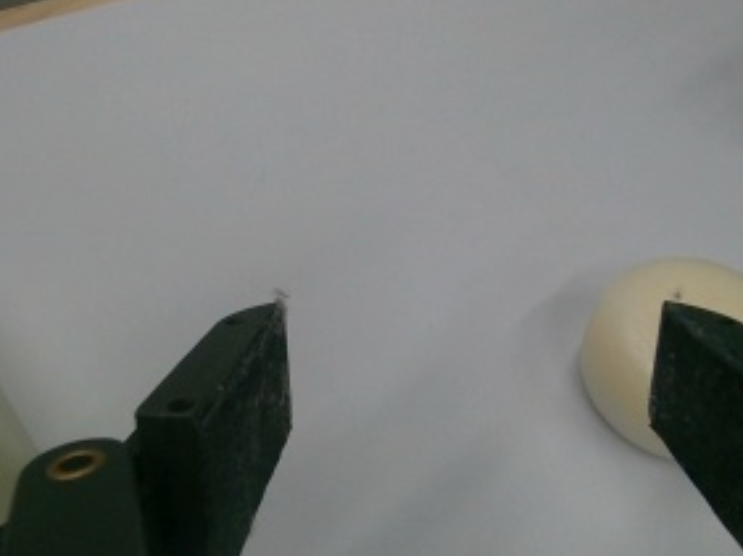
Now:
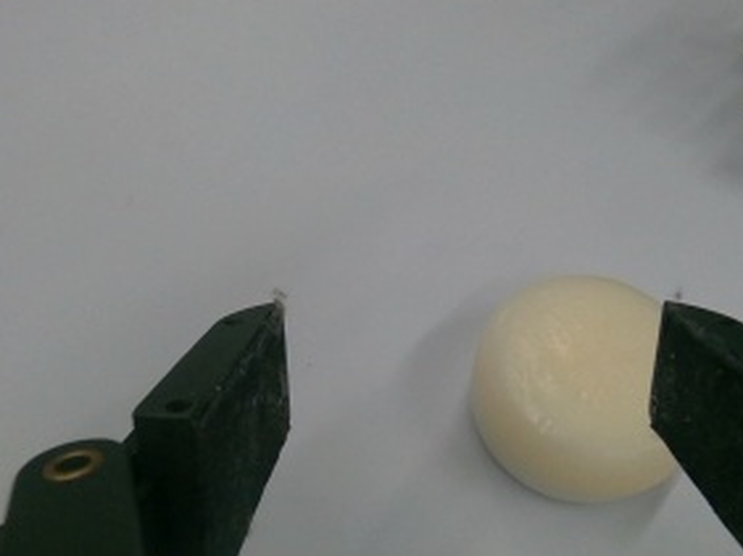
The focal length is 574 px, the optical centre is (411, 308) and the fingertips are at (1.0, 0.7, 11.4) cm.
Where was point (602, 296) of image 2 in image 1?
[709, 276]
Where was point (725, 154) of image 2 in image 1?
out of view
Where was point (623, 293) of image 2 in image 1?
[728, 275]
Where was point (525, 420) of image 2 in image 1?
[633, 384]
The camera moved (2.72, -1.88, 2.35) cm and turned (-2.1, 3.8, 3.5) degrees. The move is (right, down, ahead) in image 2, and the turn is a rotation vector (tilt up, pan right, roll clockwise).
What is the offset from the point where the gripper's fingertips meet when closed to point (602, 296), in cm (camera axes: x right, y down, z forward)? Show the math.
Match in image 1: (709, 276)
Lens distortion: small
Without the rotation = (709, 276) rotated by (2.1, -3.8, -3.5) degrees = (660, 240)
Shift in x = 660 - 602 = 58 px
Pixels from centre = 660 - 411 = 249 px
Depth = (focal length × move right - pixels from centre × move ahead) / shift = (574 × 2.72 - 249 × 2.35) / 58 = (1561.28 - 585.15) / 58 = 976.13 / 58 = 16.8 cm
Right of the camera = (x - centre x) × depth / focal length = (602 - 411) × 16.8 / 574 = 5.6 cm
Down from the camera = (y - centre y) × depth / focal length = (296 - 308) × 16.8 / 574 = -0.4 cm
Offset = (right, down, depth) - fingertips = (5.6, -0.4, 16.8) - (1.0, 0.7, 11.4) = (4.6, -1.1, 5.4) cm
Between the fingers? no
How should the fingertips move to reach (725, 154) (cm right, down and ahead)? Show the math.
Match in image 1: out of view, so can't triangulate
Estimated depth ≈ 27.4 cm
Right of the camera ≈ 15.1 cm
Down from the camera ≈ -7.5 cm
Offset = (right, down, depth) - fingertips = (15.1, -7.5, 27.4) - (1.0, 0.7, 11.4) = (14.1, -8.2, 16.0) cm
Between the fingers? no
